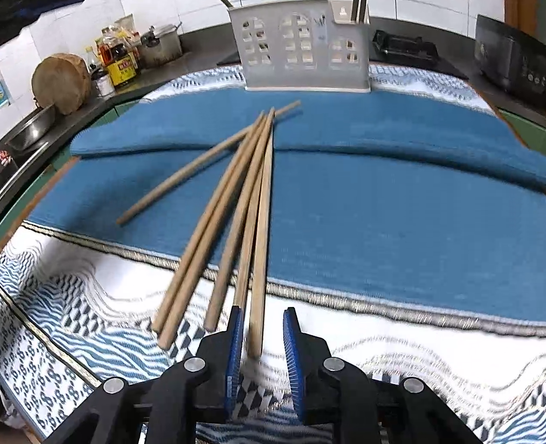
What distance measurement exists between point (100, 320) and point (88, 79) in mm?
1069

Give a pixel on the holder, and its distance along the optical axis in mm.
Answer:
(306, 48), 305 mm

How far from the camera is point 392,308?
0.132 meters

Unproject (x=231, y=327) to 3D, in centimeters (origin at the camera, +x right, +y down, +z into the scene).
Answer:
(-1.6, 4.1, 9.7)

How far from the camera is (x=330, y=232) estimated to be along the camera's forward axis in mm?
176

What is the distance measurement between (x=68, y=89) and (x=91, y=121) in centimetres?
25.6

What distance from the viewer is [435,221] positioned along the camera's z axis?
17.0 cm

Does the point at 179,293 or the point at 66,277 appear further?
the point at 66,277

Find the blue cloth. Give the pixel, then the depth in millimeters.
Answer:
(390, 214), 180 millimeters

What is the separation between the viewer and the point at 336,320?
0.436ft

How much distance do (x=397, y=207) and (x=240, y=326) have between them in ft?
0.474

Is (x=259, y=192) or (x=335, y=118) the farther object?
(x=335, y=118)

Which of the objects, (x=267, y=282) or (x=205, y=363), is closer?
(x=205, y=363)

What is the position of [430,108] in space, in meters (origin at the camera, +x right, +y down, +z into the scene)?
(0.212, -0.157, 0.288)

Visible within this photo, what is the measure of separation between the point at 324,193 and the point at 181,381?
0.554ft

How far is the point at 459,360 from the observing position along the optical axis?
0.336 feet

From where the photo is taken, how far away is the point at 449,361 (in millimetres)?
104

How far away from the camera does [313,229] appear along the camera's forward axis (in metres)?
0.180

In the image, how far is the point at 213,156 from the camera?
0.825 ft

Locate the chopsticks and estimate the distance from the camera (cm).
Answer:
[235,214], 18.6 cm
